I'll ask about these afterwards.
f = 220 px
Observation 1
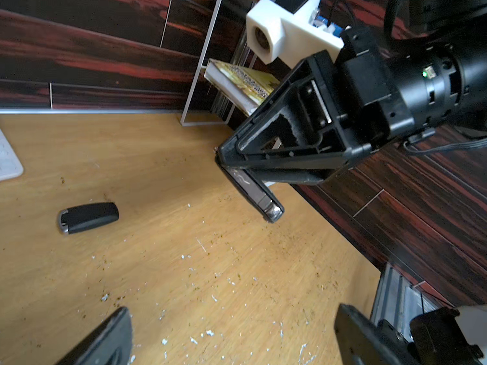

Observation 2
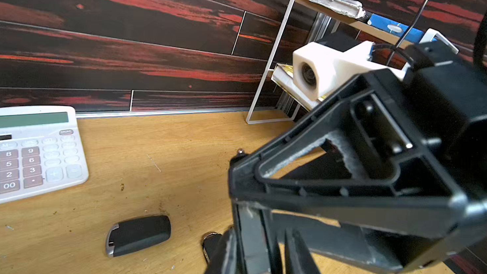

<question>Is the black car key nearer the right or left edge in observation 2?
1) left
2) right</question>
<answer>1</answer>
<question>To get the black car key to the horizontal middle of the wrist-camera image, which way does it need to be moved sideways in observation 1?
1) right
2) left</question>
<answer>1</answer>
